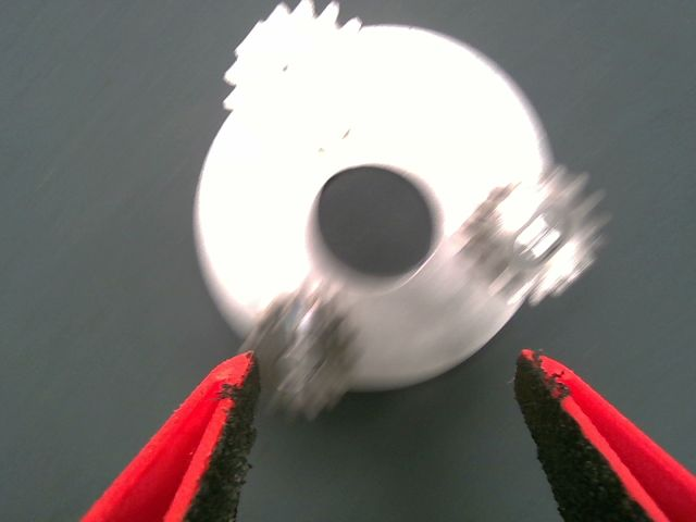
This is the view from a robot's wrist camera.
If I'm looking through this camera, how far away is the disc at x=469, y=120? About 15.5 cm.
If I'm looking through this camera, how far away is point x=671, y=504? About 6.1 cm.
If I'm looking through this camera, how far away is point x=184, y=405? About 7.7 cm.
